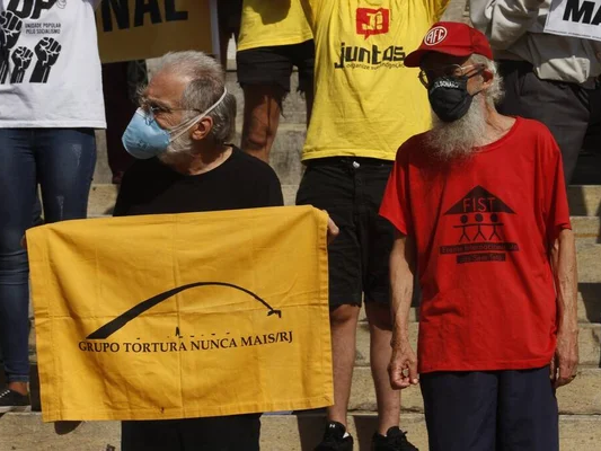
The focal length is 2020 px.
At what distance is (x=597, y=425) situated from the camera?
8344 millimetres

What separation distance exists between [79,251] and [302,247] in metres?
0.72

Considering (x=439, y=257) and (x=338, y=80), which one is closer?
(x=439, y=257)

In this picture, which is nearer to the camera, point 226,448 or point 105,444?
point 226,448

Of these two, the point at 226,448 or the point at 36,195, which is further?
the point at 36,195

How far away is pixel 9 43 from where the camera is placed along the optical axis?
8.45 m

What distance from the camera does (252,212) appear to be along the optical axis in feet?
21.1

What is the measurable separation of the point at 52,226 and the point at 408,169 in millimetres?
1168

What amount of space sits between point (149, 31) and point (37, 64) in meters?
1.65

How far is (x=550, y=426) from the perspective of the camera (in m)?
6.33

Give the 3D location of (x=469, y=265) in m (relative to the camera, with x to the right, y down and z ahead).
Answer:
(0.53, 0.13, 6.34)

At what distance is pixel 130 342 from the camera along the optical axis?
644cm

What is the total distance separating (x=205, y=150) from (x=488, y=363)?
44.7 inches

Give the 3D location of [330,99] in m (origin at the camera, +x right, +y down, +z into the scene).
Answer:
(0.12, -0.51, 8.14)

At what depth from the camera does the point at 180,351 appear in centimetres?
644

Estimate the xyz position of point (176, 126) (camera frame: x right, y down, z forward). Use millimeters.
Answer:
(-395, -314, 6441)

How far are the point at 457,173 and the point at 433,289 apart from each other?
38 centimetres

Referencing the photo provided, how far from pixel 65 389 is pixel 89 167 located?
2.13 meters

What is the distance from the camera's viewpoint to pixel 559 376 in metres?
6.32

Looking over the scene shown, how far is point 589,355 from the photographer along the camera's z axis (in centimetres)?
927

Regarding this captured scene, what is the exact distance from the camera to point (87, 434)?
8.49m
